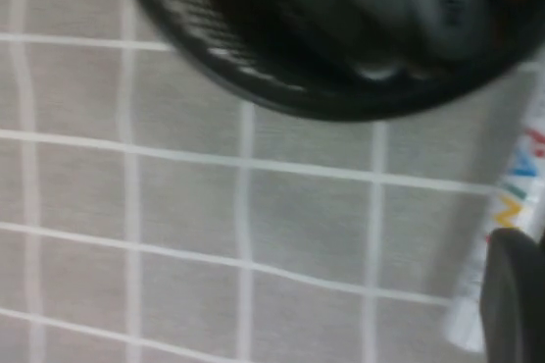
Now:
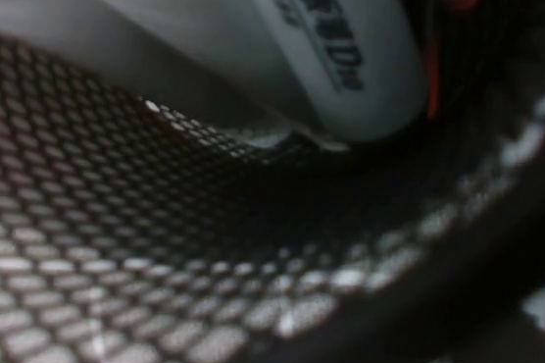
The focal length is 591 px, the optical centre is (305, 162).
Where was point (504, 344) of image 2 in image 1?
on the gripper
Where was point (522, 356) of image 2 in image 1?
on the gripper
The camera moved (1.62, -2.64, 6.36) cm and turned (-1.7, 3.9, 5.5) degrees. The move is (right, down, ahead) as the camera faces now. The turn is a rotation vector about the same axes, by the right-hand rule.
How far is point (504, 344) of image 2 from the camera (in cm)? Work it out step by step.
Same point in image 1: it moves with the camera, so can't triangulate
Estimated depth ≈ 7.3 cm
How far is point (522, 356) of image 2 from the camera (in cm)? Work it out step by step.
Same point in image 1: it moves with the camera, so can't triangulate
Estimated depth ≈ 7.0 cm
